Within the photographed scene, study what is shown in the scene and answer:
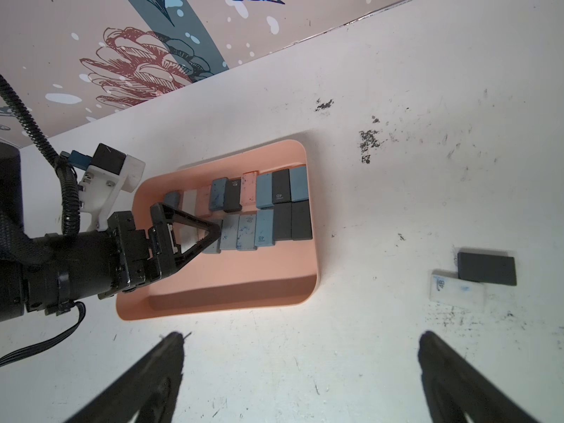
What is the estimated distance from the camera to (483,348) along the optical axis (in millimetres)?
203

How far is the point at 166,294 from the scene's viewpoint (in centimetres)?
34.9

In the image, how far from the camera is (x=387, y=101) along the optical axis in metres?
0.313

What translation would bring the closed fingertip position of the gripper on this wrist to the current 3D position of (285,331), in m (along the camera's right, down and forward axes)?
(-0.003, 0.079, 0.179)

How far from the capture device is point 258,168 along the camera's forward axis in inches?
13.70

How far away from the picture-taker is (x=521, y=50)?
0.267 metres

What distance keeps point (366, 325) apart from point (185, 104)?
465mm

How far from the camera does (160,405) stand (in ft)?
0.280

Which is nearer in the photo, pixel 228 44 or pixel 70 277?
pixel 70 277

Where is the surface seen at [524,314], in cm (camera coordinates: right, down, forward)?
(22.1, 8.8, 19.9)

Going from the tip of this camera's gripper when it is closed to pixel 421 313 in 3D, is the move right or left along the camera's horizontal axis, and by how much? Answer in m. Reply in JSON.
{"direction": "right", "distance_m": 0.133}

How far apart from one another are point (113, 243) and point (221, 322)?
5.86 inches

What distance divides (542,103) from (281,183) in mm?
312

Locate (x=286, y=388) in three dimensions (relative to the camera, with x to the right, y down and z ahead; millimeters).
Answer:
(6, 178, 257)

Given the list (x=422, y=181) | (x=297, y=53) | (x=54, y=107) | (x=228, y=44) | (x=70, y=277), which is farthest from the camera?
(x=54, y=107)

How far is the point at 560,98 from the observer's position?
236 mm

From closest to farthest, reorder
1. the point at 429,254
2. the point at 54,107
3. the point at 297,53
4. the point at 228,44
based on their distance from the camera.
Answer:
1. the point at 429,254
2. the point at 297,53
3. the point at 228,44
4. the point at 54,107

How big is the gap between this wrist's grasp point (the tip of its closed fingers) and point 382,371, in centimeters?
18.8

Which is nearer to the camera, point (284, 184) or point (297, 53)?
point (284, 184)

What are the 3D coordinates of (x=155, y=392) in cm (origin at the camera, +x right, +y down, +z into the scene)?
(-4.1, 5.5, 8.2)

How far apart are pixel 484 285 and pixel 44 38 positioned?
0.733 meters

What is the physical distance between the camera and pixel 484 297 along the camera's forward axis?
21.0cm

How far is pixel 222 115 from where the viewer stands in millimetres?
423

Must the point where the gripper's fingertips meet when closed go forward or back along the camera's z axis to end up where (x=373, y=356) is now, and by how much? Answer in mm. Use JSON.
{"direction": "forward", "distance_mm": 139}

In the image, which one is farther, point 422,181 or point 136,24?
point 136,24

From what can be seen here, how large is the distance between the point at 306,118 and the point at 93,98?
49.9 cm

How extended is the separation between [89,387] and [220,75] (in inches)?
19.66
